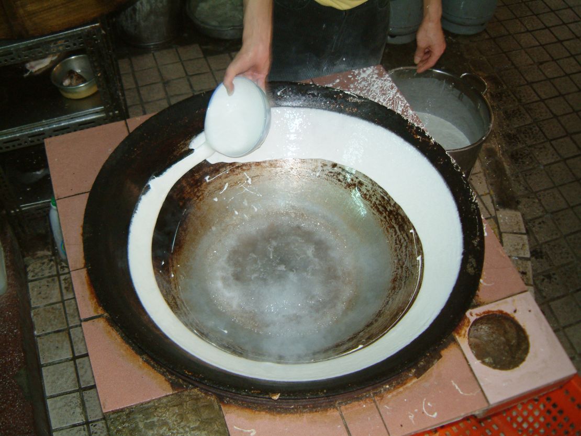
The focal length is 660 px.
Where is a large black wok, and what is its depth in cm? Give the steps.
Position in the image: (283, 251)
Edges: (83, 231), (478, 277)
Size in pixels = √((478 - 83)² + (277 - 231)²) = 398 px
Actual size ≈ 75.0 cm
Depth = focal length × actual size / size in pixels = 660 × 75.0 / 398 = 124.4 cm
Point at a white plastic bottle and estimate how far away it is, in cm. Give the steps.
Position in the image: (57, 229)
Edges: (51, 198), (63, 259)
Size in pixels = √((63 - 51)² + (259 - 198)²) = 62 px
Actual size ≈ 17.6 cm
Depth = focal length × actual size / size in pixels = 660 × 17.6 / 62 = 187.4 cm
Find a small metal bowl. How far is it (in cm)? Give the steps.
Position in the image: (80, 69)
Edges: (61, 61), (90, 94)
Size in pixels = √((90 - 61)² + (94 - 61)²) = 44 px
Actual size ≈ 14.1 cm
Depth = focal length × actual size / size in pixels = 660 × 14.1 / 44 = 211.5 cm
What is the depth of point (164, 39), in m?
2.526
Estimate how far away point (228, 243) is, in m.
1.292
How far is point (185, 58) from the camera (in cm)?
250.5
